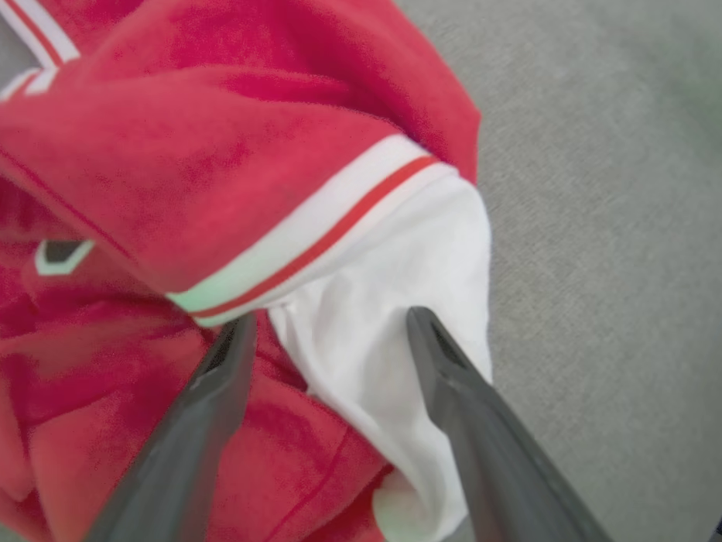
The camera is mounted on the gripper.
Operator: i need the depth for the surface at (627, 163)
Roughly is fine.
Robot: 19 centimetres.
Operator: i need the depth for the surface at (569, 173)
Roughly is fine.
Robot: 18 centimetres.
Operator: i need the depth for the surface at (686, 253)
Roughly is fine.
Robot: 19 centimetres.
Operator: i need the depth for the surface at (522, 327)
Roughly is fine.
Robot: 15 centimetres.
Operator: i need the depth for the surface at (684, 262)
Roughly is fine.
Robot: 19 centimetres.
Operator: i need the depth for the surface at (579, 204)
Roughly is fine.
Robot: 18 centimetres.
